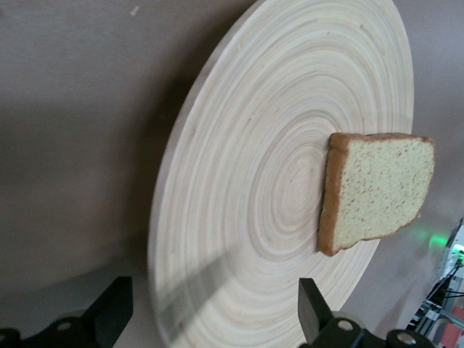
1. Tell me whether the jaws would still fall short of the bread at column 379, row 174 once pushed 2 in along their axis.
yes
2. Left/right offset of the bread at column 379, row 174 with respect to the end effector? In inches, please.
right by 5.8
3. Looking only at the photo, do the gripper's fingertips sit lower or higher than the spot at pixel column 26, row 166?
lower
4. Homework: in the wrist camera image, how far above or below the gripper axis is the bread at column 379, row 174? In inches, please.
up by 2.2
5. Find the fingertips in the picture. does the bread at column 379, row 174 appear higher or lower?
higher
